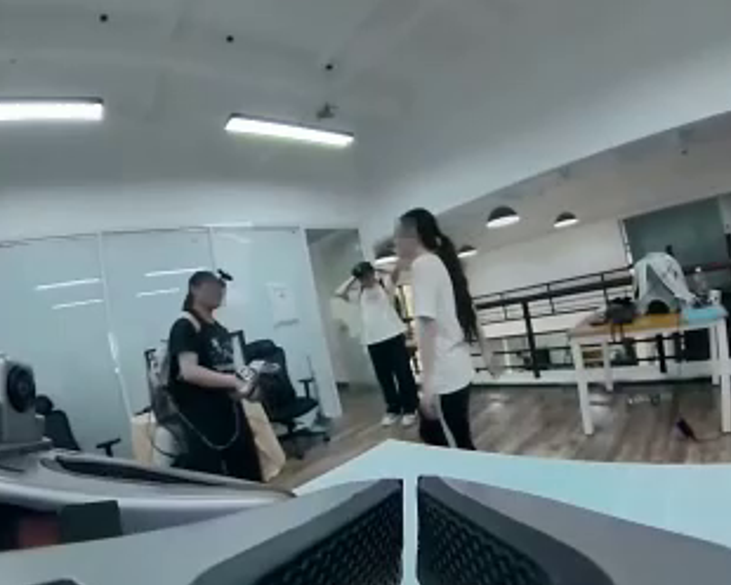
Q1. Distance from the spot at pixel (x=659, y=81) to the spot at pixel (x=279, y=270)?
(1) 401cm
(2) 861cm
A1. (1)

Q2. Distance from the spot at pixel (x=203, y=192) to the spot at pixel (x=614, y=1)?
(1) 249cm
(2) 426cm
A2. (2)

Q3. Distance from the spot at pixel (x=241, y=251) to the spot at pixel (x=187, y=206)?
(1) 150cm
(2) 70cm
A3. (2)

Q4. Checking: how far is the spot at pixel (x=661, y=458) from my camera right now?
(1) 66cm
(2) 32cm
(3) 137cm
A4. (3)

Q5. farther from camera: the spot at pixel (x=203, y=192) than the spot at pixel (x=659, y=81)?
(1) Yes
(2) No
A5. (1)

